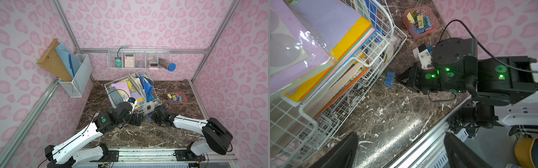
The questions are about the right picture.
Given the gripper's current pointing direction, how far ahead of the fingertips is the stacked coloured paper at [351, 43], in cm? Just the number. 9.3
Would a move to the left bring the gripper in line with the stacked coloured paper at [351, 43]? yep
